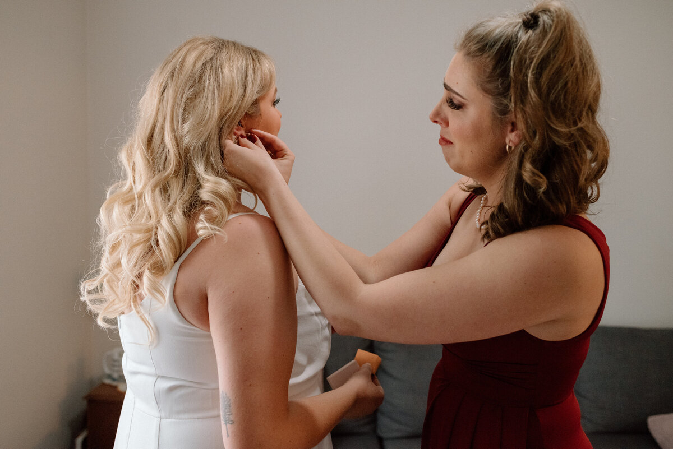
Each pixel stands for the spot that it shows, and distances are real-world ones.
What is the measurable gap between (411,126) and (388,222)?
54 centimetres

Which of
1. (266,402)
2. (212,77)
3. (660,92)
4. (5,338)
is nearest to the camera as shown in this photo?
(266,402)

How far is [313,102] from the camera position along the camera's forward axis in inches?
97.9

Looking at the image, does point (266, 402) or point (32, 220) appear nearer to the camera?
point (266, 402)

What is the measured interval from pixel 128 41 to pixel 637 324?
3.22 m

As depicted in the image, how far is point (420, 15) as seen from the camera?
2406 millimetres

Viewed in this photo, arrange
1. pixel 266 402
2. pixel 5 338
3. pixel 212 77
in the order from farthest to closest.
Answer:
pixel 5 338 → pixel 212 77 → pixel 266 402

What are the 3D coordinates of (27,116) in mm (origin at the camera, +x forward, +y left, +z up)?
(2049, 1388, 484)

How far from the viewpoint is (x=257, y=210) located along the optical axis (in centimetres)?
256

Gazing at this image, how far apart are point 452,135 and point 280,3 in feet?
5.95

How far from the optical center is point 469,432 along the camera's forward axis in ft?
3.59

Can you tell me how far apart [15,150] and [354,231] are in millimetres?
1647

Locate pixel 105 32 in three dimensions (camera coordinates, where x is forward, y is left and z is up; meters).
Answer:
(2.46, 1.25, 1.04)

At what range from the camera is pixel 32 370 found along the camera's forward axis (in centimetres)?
214

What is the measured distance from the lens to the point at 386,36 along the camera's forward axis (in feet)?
7.95

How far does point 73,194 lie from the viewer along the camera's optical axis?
2430mm

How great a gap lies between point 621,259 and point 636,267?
9cm

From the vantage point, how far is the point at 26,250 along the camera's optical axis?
2072 millimetres

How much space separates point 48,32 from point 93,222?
99cm

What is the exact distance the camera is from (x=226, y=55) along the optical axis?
1034 millimetres

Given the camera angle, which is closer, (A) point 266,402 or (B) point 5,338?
(A) point 266,402

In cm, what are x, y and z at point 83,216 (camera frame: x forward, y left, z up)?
(253, 141, 4)

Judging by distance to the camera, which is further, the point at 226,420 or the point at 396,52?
the point at 396,52
